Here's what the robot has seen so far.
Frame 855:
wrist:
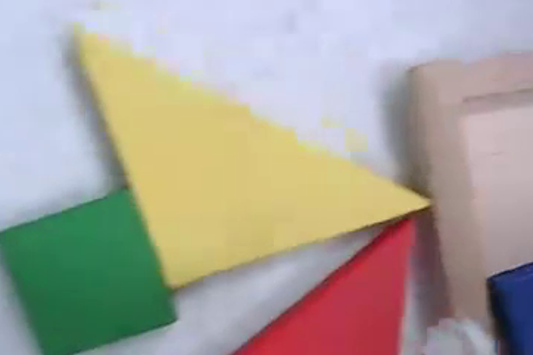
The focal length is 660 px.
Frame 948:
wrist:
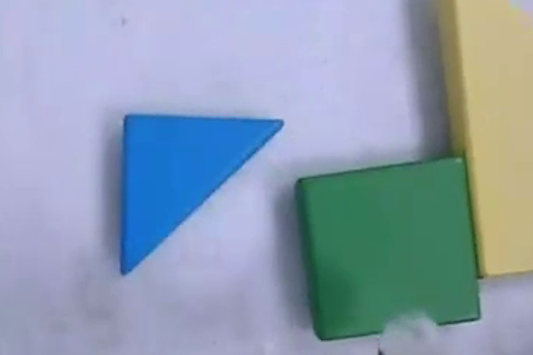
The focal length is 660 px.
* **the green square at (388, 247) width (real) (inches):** 1.4
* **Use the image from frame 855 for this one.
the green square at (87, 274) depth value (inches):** 6.6
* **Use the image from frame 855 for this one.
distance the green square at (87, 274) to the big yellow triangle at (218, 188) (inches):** 1.6
